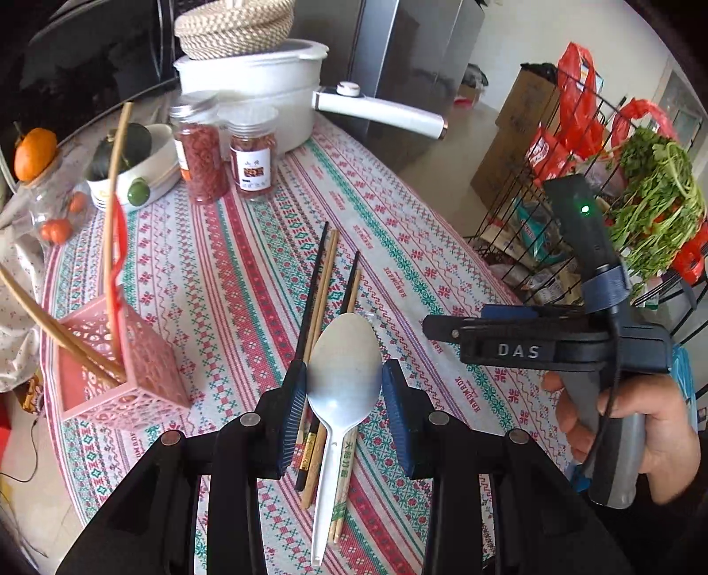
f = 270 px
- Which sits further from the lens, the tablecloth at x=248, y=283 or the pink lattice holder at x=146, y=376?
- It's the tablecloth.
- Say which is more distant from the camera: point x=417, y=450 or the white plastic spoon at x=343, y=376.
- The white plastic spoon at x=343, y=376 is deeper.
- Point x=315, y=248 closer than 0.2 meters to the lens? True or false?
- False.
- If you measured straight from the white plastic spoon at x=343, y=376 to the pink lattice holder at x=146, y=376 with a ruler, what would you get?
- About 0.132 meters.
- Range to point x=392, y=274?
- Somewhere near 0.301 meters.
